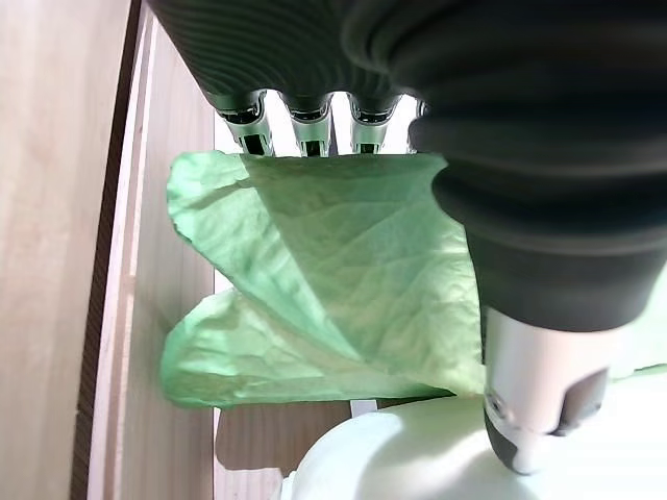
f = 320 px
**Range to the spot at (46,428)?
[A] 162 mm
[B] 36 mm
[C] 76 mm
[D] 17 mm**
[C] 76 mm

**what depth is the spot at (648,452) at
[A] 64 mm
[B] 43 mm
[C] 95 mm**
[C] 95 mm

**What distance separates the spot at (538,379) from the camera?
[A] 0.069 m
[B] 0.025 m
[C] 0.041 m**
[A] 0.069 m

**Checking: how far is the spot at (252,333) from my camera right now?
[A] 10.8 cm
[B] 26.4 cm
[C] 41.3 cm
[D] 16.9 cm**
[A] 10.8 cm

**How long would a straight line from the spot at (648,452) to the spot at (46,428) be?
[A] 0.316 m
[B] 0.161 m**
[B] 0.161 m

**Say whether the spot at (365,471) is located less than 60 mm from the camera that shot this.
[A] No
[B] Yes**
[A] No

